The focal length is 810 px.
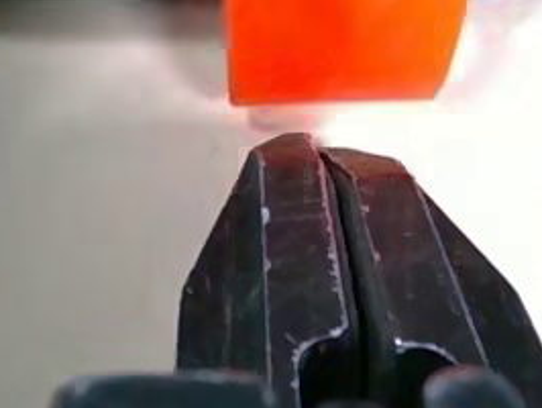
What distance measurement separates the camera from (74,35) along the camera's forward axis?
0.358 feet

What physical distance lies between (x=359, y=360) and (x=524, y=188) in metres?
0.046

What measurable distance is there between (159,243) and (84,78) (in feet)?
0.084

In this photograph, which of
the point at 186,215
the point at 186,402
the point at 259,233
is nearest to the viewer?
the point at 186,402

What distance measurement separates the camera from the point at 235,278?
0.070 meters

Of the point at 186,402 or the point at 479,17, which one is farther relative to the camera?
the point at 479,17

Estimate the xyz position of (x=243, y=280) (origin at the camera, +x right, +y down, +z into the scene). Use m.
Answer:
(-0.002, 0.006, 0.069)

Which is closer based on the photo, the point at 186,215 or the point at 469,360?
the point at 469,360

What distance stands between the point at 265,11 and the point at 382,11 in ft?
0.042

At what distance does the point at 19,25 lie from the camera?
110 millimetres

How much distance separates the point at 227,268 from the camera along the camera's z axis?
7.2cm

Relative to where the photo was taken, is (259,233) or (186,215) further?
(186,215)

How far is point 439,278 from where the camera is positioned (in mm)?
69

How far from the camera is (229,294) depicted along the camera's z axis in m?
0.069

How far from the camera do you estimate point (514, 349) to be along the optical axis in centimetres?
6.4

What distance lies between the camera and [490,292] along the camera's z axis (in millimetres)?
69

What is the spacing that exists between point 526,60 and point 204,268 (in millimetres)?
58

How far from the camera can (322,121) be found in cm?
10.4

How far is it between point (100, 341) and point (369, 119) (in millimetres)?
43

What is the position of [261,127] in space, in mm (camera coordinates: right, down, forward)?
(-1, -10, 106)

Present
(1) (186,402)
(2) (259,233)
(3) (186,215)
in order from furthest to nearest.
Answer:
(3) (186,215) > (2) (259,233) > (1) (186,402)

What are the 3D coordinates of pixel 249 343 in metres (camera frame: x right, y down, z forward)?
(-0.002, 0.011, 0.063)
